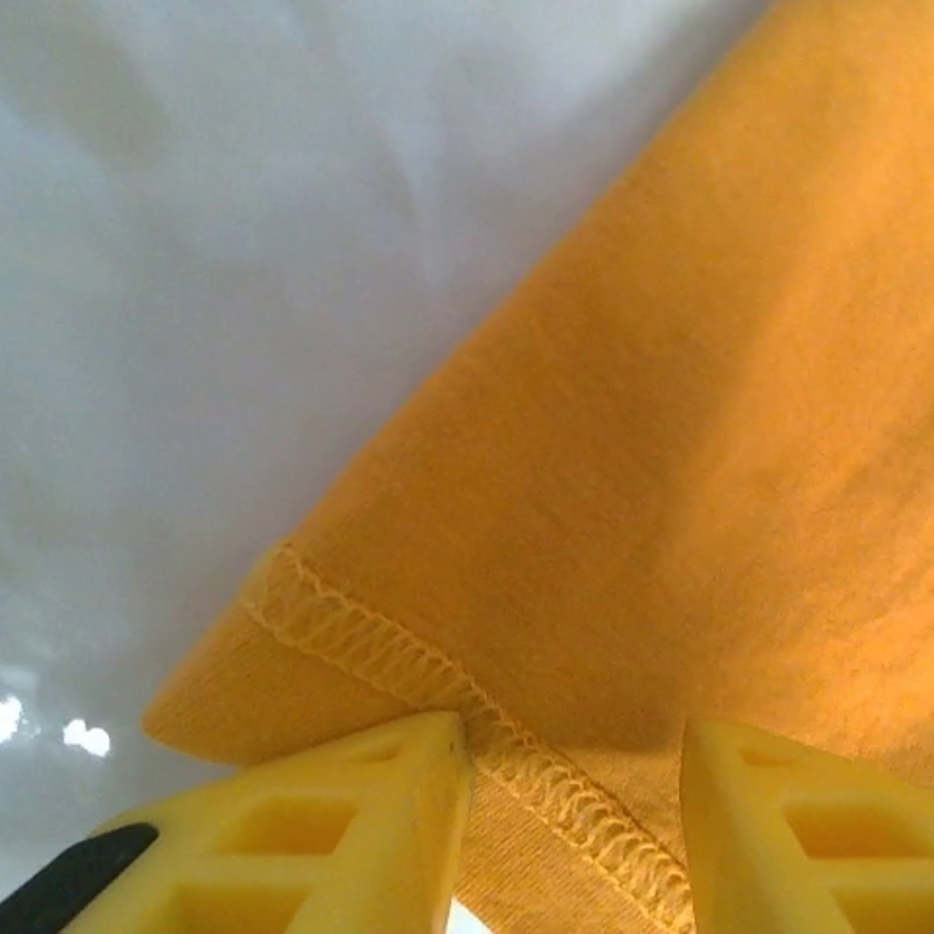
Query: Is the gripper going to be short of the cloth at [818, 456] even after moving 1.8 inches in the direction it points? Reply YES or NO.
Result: NO
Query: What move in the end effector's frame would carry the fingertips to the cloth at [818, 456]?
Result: right: 0.032 meters, up: 0.030 meters, forward: 0.022 meters
